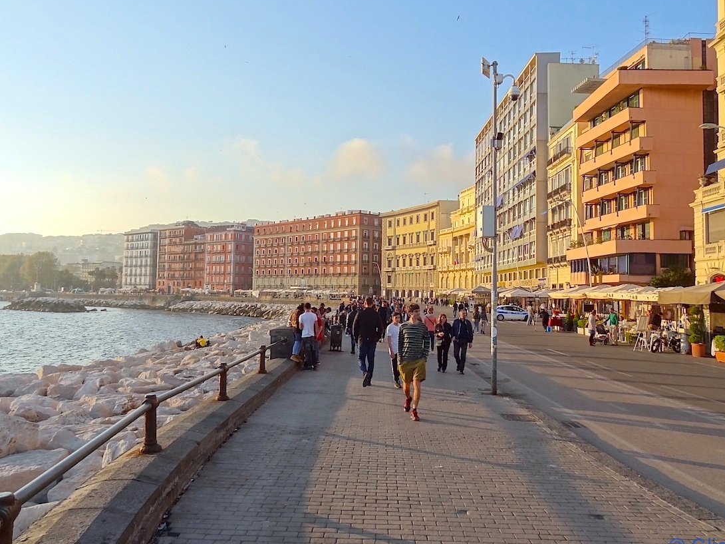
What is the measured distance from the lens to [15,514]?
9.19 feet

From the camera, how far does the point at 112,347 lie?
4146cm

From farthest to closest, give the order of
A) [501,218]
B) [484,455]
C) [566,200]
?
[501,218] → [566,200] → [484,455]

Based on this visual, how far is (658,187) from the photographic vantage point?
38808 millimetres

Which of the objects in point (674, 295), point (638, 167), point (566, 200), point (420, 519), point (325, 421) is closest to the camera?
point (420, 519)

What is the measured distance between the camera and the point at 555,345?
26749 mm

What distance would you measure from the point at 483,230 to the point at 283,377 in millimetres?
5239

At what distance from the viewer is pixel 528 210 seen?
205ft

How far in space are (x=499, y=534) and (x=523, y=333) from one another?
32.9 meters

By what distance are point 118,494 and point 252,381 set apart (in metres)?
6.26

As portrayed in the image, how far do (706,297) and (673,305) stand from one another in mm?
13072

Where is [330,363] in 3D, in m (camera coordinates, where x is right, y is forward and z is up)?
(-0.90, 16.97, -2.63)

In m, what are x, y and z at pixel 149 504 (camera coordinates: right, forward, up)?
(-1.59, 4.45, -1.73)

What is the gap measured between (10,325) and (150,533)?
73334 mm

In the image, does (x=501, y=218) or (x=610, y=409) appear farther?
(x=501, y=218)

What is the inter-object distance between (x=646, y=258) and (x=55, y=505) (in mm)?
40740

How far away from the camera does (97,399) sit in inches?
508

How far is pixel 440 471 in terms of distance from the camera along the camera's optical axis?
20.4 ft

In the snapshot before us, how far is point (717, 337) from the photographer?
21599 mm

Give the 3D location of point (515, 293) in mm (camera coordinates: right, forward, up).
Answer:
(12681, 48415, -1749)

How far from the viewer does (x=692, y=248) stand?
3903cm

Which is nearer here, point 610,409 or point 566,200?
point 610,409

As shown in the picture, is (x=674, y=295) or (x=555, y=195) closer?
(x=674, y=295)
